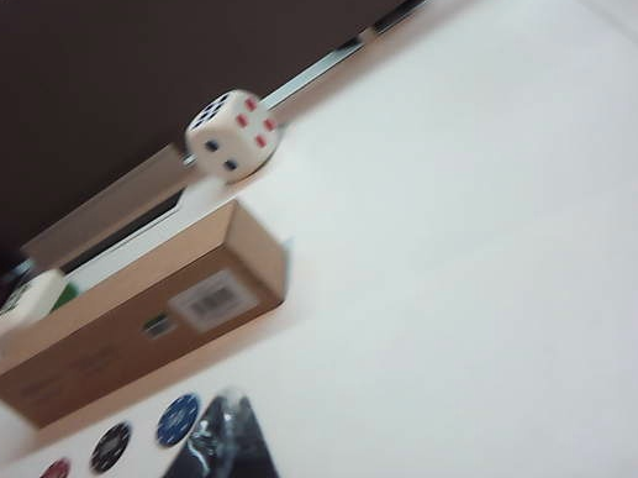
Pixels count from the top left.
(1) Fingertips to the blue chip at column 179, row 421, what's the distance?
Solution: 321 mm
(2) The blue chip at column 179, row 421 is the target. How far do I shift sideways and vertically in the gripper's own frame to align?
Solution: left by 66 mm, down by 259 mm
